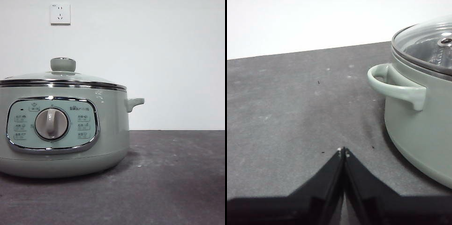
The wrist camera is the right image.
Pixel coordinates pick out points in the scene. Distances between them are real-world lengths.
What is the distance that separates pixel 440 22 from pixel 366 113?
0.602 feet

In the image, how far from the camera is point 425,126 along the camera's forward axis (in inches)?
8.19

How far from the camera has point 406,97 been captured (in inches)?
7.78

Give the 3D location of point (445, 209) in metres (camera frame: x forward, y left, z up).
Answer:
(0.052, -0.026, -0.024)

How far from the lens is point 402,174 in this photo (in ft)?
0.870

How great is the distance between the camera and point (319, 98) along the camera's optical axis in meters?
0.451

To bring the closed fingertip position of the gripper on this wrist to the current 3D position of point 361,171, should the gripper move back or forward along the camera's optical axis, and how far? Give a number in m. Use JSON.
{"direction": "back", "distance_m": 0.034}

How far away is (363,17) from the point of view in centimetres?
71.4

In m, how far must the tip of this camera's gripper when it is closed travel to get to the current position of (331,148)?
0.187

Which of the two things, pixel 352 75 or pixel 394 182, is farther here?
pixel 352 75

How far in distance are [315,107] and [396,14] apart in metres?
0.503

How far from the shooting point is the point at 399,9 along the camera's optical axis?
2.348 feet

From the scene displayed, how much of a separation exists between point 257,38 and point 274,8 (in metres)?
0.112

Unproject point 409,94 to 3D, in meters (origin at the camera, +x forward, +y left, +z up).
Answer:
(0.196, -0.064, 0.017)

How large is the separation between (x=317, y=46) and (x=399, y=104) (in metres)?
0.578

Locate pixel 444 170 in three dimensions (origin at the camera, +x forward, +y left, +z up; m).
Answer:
(0.209, -0.103, -0.058)

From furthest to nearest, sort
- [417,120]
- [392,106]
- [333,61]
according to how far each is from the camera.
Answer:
[333,61]
[392,106]
[417,120]

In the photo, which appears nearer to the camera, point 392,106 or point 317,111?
point 392,106

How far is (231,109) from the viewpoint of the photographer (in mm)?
443

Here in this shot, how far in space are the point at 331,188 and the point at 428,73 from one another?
0.147 m

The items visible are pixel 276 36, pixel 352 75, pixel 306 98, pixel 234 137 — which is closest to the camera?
pixel 234 137

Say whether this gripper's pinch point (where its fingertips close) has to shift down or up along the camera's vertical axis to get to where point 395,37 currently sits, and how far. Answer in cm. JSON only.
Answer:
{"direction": "up", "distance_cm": 12.4}

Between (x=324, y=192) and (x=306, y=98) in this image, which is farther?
(x=306, y=98)

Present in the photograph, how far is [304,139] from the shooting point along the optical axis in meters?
0.339

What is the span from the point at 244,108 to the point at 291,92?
0.105m

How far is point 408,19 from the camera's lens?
29.00 inches

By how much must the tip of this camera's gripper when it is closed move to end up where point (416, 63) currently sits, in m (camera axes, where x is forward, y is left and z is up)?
(0.067, -0.070, 0.073)
